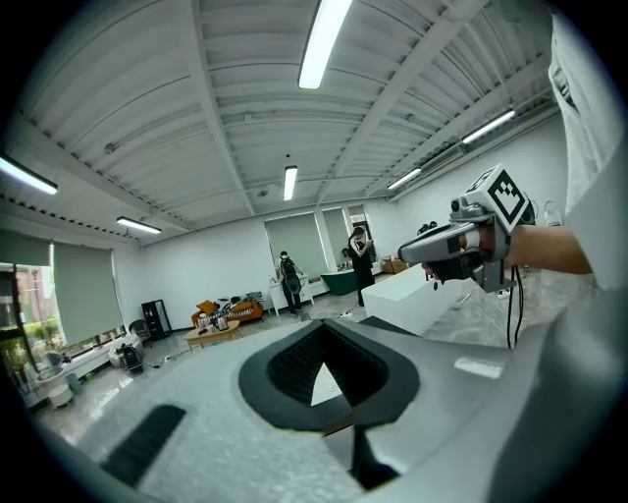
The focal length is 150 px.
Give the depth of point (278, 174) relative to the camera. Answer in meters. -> 2.65 m
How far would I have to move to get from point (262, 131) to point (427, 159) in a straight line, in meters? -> 3.99 m
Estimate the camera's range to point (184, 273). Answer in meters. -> 3.25 m
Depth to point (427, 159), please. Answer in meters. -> 3.05 m
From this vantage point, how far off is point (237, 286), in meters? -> 3.68 m
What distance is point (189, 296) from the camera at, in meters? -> 3.22 m
